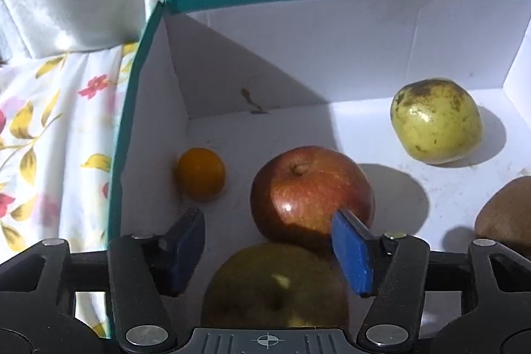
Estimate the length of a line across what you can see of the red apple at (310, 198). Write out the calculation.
True size ≈ 6.0 cm
Edges: (261, 233), (358, 166)
Size in the image = √((358 − 261)² + (233 − 166)²) = 118 px
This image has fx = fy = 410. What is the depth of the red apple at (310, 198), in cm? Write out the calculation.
Depth = focal length × true size ÷ size in the image = 410 × 6.0 ÷ 118 = 20.8 cm
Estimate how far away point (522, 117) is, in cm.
29.3
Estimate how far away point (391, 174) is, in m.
0.264
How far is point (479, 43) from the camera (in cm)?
28.2
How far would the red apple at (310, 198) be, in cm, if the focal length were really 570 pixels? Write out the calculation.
Depth = focal length × true size ÷ size in the image = 570 × 6.0 ÷ 118 = 29.0 cm
